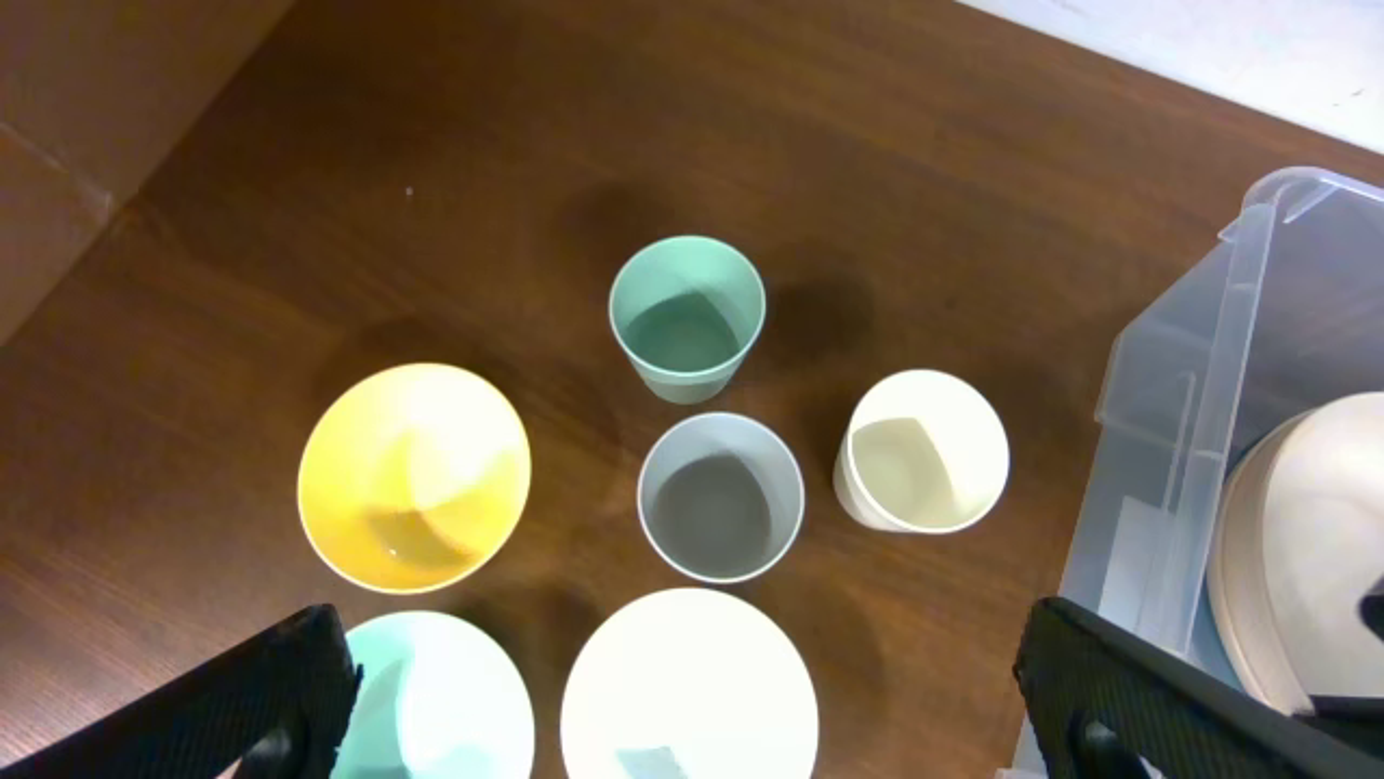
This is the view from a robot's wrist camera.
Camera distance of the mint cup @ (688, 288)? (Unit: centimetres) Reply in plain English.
Measured from the camera, the mint cup @ (688, 288) is 40.0 centimetres away.
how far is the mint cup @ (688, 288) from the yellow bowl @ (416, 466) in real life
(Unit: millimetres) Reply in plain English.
Between the yellow bowl @ (416, 466) and the mint cup @ (688, 288), the distance is 187 millimetres.
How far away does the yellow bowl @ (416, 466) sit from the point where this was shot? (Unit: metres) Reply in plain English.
The yellow bowl @ (416, 466) appears at a camera distance of 0.404 metres.
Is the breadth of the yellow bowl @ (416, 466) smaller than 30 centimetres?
Yes.
